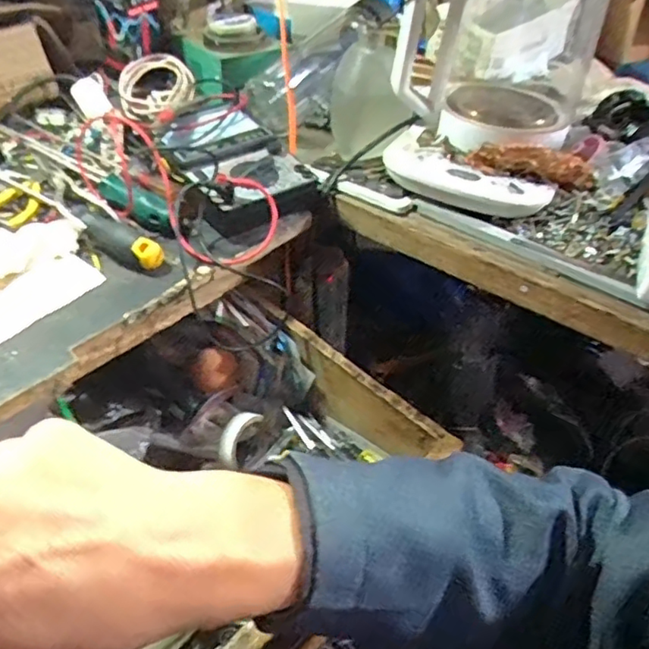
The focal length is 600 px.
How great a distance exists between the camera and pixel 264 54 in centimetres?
67.5

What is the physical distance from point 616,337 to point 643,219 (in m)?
0.127

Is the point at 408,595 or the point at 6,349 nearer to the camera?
the point at 408,595

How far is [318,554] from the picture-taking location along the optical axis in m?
0.255

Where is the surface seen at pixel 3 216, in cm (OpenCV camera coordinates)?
(-30.1, -10.1, 56.4)

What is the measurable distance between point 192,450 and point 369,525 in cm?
34.0

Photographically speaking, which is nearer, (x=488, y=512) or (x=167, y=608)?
(x=167, y=608)

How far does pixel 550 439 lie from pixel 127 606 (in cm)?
69.8

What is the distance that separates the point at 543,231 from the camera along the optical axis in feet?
1.819

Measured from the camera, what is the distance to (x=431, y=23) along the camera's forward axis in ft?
2.042

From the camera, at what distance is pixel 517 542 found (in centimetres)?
30.8

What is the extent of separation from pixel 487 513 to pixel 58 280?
384 millimetres

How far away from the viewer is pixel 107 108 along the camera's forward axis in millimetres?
670

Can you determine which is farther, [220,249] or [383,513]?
[220,249]

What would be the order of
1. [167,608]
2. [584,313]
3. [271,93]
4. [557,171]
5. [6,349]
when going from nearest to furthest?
[167,608], [6,349], [584,313], [557,171], [271,93]

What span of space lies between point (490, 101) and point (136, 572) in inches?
23.56

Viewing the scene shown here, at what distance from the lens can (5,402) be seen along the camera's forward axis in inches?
16.19

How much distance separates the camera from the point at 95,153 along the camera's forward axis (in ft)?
2.038

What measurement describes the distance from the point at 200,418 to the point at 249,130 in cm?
29.7

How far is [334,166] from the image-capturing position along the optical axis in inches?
25.37

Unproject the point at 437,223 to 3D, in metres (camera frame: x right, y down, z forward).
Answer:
(0.109, -0.097, 0.578)

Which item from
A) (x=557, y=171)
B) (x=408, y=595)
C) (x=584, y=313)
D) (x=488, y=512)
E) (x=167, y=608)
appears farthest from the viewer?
(x=557, y=171)

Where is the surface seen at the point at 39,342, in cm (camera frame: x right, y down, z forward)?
(-21.4, 1.3, 45.2)
